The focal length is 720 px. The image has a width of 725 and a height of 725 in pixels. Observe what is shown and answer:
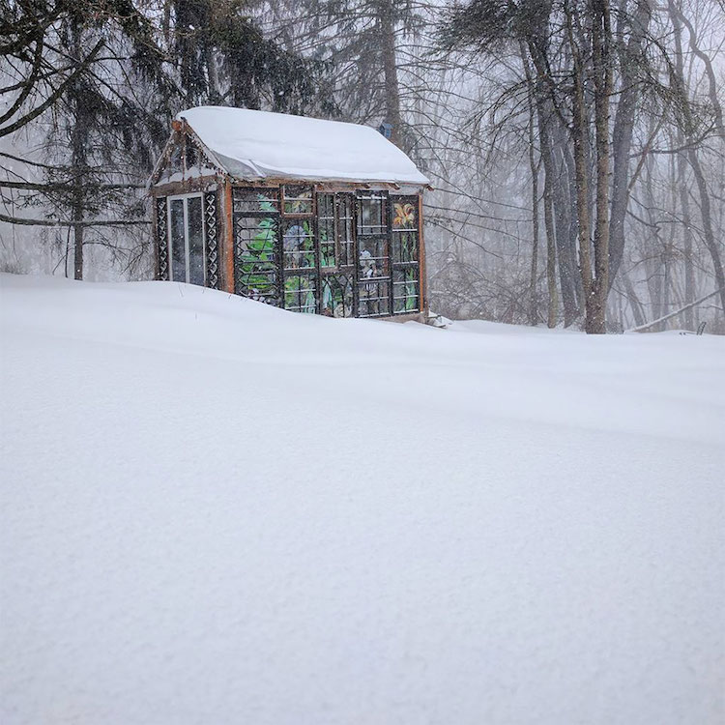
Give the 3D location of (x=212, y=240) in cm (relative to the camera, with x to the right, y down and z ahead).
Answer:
(-215, -175, 1024)

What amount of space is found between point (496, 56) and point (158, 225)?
8.16 m

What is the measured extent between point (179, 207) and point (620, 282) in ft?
72.1

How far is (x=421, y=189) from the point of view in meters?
12.2

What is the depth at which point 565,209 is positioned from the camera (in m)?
17.7

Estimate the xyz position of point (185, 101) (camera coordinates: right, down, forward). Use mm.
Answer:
(-3439, -5070, 13914)

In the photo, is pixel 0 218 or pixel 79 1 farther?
pixel 0 218

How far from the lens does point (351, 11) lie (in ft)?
54.0

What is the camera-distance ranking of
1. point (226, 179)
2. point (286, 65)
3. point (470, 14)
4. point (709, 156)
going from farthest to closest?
point (709, 156) → point (286, 65) → point (470, 14) → point (226, 179)

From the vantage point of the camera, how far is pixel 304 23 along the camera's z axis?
60.4 feet

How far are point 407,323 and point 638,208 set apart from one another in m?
23.7

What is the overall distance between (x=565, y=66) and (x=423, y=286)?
9197mm

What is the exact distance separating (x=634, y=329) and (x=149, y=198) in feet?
36.4

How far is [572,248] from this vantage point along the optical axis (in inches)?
687

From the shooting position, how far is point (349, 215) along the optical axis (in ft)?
37.5

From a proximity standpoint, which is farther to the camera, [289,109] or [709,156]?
[709,156]

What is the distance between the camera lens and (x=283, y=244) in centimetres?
1052

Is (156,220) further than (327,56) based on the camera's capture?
No

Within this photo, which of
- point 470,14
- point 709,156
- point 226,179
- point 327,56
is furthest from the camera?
point 709,156

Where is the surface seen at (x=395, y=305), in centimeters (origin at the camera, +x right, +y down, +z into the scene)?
(57, -97, 1235)

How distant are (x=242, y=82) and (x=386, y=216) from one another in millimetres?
5720

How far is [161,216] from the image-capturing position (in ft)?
38.7

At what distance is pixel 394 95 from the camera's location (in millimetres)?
16438
